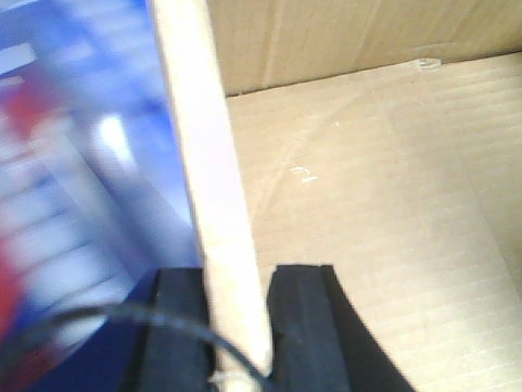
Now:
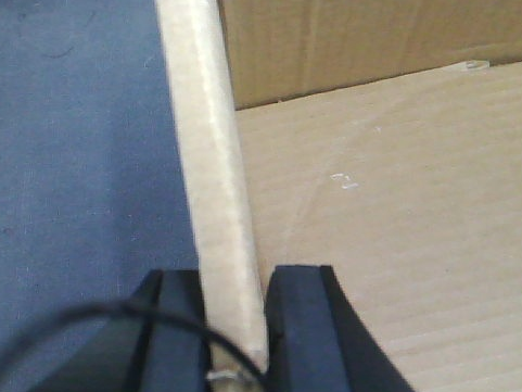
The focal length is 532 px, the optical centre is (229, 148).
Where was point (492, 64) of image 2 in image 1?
[443, 62]
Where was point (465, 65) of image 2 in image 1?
[418, 63]
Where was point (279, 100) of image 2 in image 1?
[240, 93]
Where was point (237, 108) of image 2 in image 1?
hidden
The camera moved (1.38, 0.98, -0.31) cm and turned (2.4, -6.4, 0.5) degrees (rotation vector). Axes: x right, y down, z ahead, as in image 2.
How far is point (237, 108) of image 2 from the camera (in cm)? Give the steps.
Match in image 1: hidden, so can't triangulate
Depth ≈ 32.9 cm
